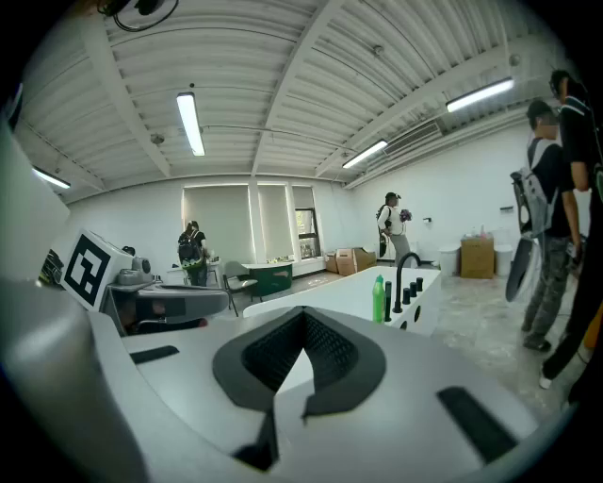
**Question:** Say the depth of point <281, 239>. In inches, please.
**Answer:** 138 inches

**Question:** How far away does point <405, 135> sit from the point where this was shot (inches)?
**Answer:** 78 inches

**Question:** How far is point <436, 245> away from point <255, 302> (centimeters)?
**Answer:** 386 centimeters

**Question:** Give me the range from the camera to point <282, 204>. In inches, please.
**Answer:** 140 inches

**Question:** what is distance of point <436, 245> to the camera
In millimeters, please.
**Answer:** 2466 millimeters

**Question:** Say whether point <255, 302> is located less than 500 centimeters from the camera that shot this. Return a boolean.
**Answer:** True

